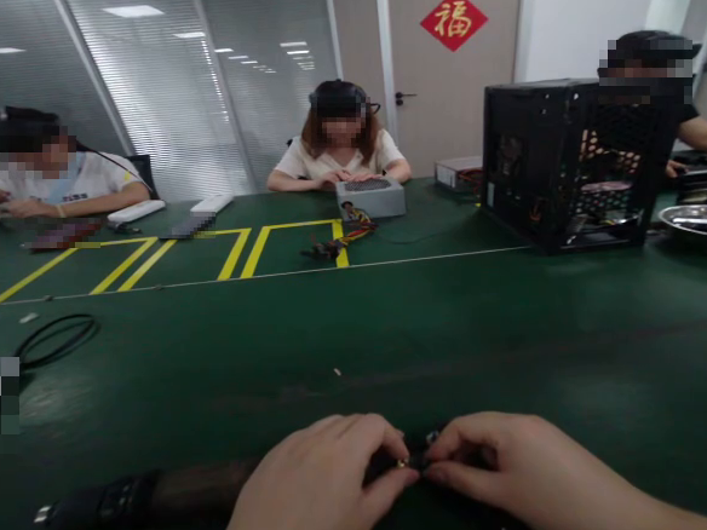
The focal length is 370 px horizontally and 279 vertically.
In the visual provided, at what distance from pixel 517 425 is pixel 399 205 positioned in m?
0.66

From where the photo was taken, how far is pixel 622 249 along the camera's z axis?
0.64 meters

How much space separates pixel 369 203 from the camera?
0.83m

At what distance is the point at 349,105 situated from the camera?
42.59 inches

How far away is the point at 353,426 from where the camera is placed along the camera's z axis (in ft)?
1.00

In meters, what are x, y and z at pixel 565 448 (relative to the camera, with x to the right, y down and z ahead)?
(0.139, 0.155, 0.279)

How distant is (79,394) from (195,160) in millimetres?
4223

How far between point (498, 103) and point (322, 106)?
62.7 centimetres

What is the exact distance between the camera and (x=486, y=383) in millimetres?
426

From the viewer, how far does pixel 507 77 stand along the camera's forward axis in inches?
97.26

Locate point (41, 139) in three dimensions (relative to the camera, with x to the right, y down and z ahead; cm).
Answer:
(-100.4, -53.8, 112.2)

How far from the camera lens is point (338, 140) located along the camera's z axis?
118.6 centimetres

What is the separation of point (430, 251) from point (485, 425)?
44.3 cm

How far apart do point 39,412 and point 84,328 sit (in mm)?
160

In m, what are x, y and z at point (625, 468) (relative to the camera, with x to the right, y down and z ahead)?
(0.240, 0.233, 0.380)

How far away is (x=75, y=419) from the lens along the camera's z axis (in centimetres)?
42.5

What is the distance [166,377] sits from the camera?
46.4 centimetres
